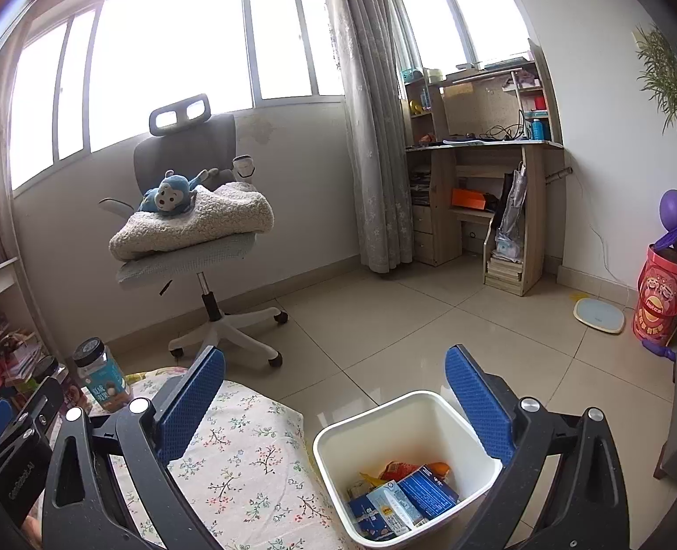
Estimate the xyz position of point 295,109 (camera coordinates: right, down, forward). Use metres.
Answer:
(-0.241, -0.932, 1.321)

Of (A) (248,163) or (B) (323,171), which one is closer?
(A) (248,163)

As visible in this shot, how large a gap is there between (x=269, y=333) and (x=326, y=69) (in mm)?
1576

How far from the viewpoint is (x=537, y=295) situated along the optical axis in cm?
105.1

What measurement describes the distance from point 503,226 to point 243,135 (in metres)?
1.356

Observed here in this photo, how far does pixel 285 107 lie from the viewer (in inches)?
50.81

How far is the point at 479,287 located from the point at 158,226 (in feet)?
4.574

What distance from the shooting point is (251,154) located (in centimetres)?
127.7

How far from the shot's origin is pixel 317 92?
4.475ft

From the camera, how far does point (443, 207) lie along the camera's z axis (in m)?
1.509

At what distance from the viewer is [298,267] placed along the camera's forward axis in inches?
61.63

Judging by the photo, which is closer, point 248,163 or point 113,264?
point 248,163

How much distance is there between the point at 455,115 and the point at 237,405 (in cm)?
189.1

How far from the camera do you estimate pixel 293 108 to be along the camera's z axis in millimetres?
1312

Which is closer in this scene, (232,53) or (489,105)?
(232,53)

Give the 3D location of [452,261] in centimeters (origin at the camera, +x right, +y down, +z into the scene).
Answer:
(72.7, -8.8, 162.4)

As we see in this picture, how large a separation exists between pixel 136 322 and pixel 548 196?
7.478 ft

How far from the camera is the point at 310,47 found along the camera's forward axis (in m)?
1.240

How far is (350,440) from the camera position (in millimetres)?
398

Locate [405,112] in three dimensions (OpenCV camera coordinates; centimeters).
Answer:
(46.4, -111.3, 158.8)

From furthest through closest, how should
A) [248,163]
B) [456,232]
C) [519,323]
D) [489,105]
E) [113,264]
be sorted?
[456,232] > [489,105] > [113,264] > [519,323] > [248,163]

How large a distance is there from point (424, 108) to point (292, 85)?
2.906 ft

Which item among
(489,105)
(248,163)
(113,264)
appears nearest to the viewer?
(248,163)
